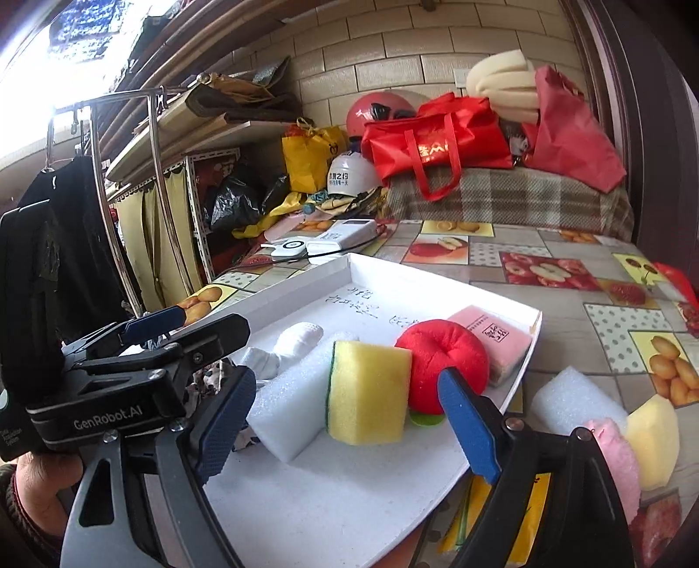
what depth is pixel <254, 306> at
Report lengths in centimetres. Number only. 28.0
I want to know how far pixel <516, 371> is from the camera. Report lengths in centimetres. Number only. 17.5
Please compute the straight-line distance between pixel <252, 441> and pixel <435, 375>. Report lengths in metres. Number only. 0.126
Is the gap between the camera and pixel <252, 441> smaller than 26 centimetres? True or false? True.
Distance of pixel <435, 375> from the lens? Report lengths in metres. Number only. 0.147
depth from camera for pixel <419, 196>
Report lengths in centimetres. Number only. 67.7
